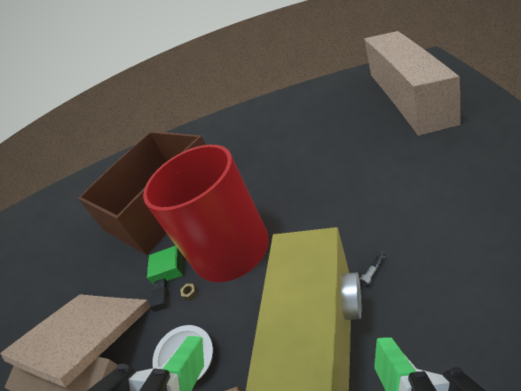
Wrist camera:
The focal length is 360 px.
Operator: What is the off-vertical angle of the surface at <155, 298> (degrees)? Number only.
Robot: 89
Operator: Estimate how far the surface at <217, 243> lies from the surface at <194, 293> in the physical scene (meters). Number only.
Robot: 0.058
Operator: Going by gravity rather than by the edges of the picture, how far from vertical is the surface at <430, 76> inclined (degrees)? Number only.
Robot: 89
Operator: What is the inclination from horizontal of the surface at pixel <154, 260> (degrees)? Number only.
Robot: 0
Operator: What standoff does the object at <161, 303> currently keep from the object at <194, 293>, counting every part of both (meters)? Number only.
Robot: 0.015
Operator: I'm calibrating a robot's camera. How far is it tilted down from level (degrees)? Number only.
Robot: 38
